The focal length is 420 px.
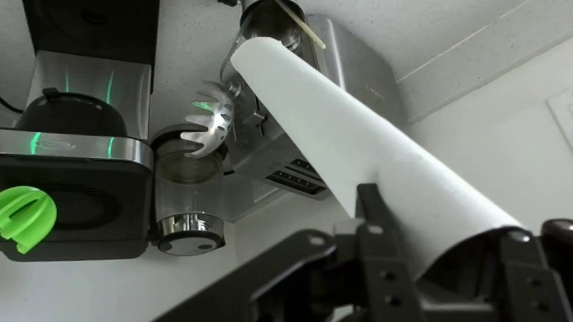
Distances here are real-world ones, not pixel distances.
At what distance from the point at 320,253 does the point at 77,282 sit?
85.3 centimetres

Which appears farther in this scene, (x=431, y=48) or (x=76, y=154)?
(x=431, y=48)

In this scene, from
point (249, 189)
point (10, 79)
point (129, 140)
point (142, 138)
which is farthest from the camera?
point (249, 189)

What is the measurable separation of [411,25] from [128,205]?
1.868ft

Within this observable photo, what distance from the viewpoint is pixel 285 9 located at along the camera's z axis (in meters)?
0.511

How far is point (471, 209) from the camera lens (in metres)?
0.128

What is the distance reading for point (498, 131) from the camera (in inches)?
28.10

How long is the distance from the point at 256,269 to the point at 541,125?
0.710 m

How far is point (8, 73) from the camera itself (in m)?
0.730

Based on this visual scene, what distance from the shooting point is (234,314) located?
0.298ft

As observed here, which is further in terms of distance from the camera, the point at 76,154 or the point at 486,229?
the point at 76,154

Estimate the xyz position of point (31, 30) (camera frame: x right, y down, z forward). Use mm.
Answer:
(-370, -190, 622)

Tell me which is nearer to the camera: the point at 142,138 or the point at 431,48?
the point at 142,138

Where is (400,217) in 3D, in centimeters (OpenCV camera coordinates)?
(3.9, 2.0, 14.2)

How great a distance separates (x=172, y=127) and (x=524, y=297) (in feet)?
2.916

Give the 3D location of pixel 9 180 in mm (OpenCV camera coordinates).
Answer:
(-261, 18, 402)

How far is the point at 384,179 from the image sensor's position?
15.6cm

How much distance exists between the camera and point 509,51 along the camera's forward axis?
728 millimetres

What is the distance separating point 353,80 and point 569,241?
569 mm

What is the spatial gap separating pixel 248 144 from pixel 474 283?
621 mm

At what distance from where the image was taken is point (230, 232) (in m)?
1.127

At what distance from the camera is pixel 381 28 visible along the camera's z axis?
2.442 feet

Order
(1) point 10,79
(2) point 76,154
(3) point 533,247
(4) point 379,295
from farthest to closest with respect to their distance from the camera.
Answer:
(1) point 10,79
(2) point 76,154
(3) point 533,247
(4) point 379,295
